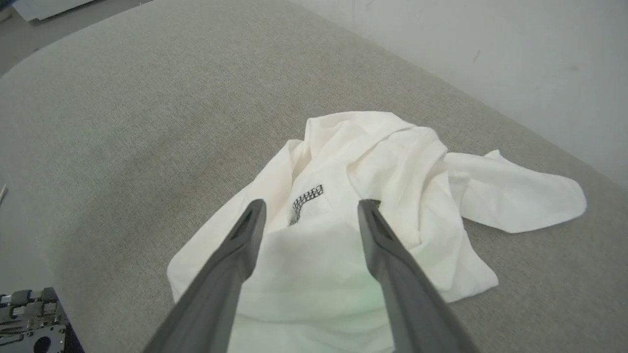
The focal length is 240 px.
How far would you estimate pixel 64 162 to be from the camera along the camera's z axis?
0.734ft

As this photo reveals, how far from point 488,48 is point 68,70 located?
0.598m

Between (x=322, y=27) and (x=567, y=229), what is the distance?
38.6cm

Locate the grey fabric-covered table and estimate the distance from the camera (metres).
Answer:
[122,122], 0.244 metres

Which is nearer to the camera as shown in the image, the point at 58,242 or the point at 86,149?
the point at 58,242

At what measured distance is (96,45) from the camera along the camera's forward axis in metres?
0.313

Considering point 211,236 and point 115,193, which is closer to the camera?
point 211,236

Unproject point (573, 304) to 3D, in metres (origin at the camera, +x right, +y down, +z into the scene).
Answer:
(0.202, 0.100, 0.174)

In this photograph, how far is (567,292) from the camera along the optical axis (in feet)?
0.587

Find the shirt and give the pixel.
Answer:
(393, 162)

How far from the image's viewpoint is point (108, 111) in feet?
0.827

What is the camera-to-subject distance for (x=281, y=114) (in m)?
0.250

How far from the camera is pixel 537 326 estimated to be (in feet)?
0.543

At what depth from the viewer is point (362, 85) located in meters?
0.289

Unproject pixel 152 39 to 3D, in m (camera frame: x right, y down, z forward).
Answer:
(-0.216, -0.184, 0.319)

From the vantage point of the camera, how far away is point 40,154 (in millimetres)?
229

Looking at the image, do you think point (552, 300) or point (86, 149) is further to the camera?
point (86, 149)

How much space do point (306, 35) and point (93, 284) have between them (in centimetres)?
36.6

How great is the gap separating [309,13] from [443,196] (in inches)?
15.01
